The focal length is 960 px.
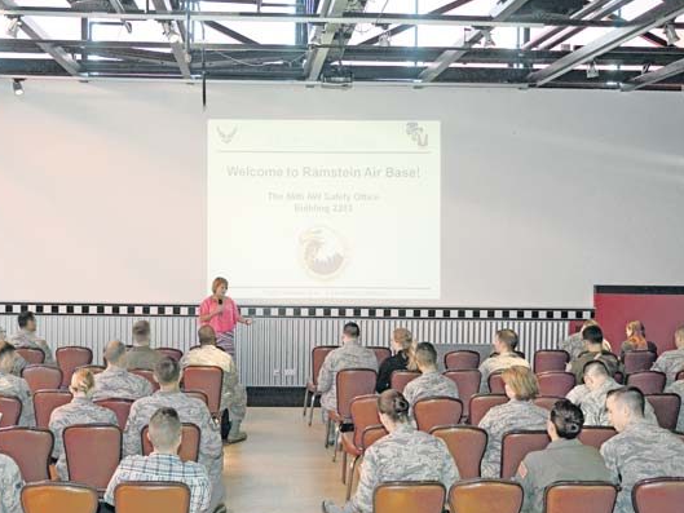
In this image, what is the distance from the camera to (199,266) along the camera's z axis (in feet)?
45.6

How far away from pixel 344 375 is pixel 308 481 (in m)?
1.11

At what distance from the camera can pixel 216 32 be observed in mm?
13272

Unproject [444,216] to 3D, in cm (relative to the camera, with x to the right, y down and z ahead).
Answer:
(151, -59, 1419)

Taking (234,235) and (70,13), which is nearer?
(70,13)

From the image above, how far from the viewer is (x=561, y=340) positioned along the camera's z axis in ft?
46.8

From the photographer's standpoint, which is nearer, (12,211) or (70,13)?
(70,13)

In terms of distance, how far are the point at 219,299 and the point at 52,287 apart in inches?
108

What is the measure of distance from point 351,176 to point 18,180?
4831 mm

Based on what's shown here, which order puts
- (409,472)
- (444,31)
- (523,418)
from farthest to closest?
(444,31)
(523,418)
(409,472)

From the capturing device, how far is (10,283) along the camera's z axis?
45.2ft

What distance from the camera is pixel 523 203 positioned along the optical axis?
46.9 ft

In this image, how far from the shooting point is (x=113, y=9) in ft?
30.8

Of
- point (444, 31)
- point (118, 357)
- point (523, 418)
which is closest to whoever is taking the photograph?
point (523, 418)

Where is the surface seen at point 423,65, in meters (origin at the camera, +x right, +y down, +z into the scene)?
(1.15, -2.70, 13.53)

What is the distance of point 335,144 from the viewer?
14.0m

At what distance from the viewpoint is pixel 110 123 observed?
45.4 ft

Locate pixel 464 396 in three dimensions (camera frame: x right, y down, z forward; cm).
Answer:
(124, 142, 977)

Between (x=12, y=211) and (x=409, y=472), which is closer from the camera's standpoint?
(x=409, y=472)

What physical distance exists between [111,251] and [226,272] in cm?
170

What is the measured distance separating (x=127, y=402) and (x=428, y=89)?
7906 mm

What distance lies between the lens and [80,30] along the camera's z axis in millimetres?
12783

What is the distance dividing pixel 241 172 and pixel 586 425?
24.8 ft
